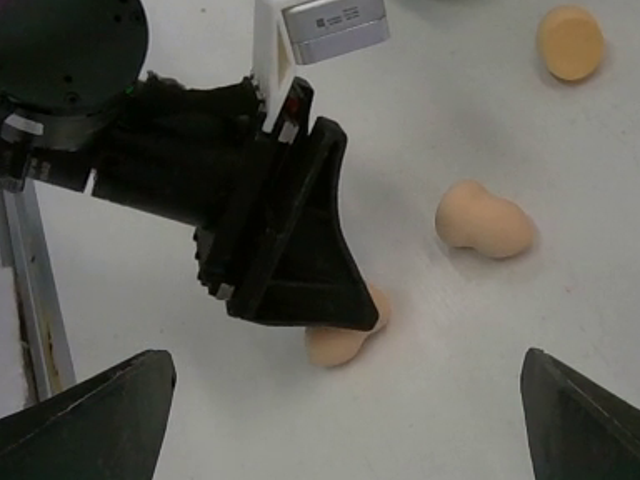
Q: What's the z-distance of point [604, 250] from the camera (centimetres)?
A: 35.4
Q: What's the distance from my viewpoint to point [19, 294] (centimetres)?
A: 53.5
Q: Can you tell how far point [602, 64] is from the camera (centimetres)?
A: 42.8
Q: How much further away from here is point [122, 272] than point [285, 459] (centimetres)?
A: 13.5
Q: Of point [532, 265] and point [115, 145], which one is farther from the camera?
A: point [532, 265]
Q: Next, the distance between point [602, 64] and point [19, 294]. Give it in centimetres.
A: 46.7
